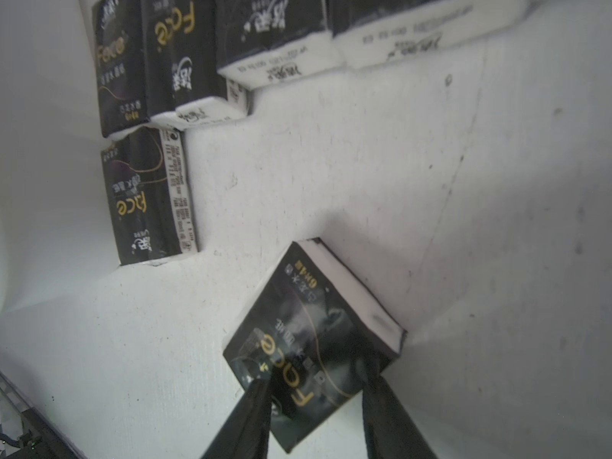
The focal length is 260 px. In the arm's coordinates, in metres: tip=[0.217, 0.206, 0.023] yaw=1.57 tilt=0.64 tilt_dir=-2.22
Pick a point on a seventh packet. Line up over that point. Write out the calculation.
Seventh packet: pixel (311, 318)
Going straight down, the gripper lands at: (307, 385)
Error right in the image ≈ 0.006 m
Error up in the image ≈ 0.028 m
Image right, in the arm's axes = (cos(yaw), sin(yaw)) = (cos(1.57), sin(1.57)) = (0.001, 1.000)
Image up, in the arm's axes = (-sin(yaw), cos(yaw)) = (-1.000, 0.001)
Move = error right · image right + error up · image up = 0.006 · (0.001, 1.000) + 0.028 · (-1.000, 0.001) = (-0.028, 0.006) m
Goal = tip + move = (0.217, 0.206) + (-0.028, 0.006) = (0.189, 0.212) m
Distance to move = √((-0.028)² + 0.006²) = 0.029 m
Lined up to begin with (within 0.02 m)? 0.029 ≥ 0.02, so no
